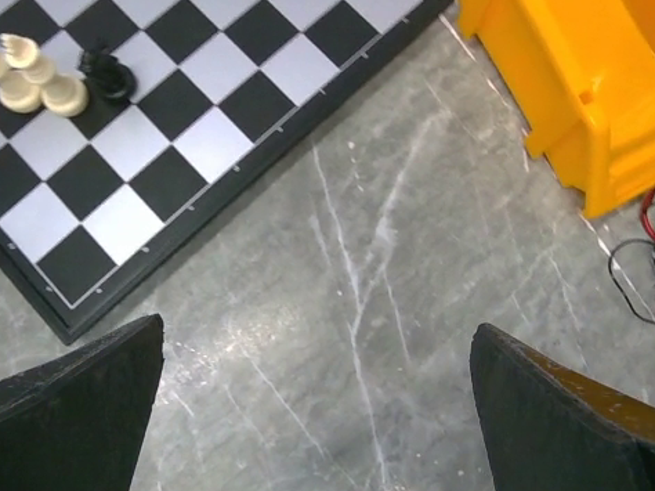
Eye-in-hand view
**Does the TCP fall short of the chessboard at column 248, row 36 after 10 cm along its heading? Yes or no?**
yes

**Which way should the end effector shift to line up with the chessboard at column 248, row 36, left or right? Reply in plain English.**
Hmm, left.

**Is the yellow bin at column 619, row 38 inside 20 cm of the manipulator's finger tips? Yes or no?**
no

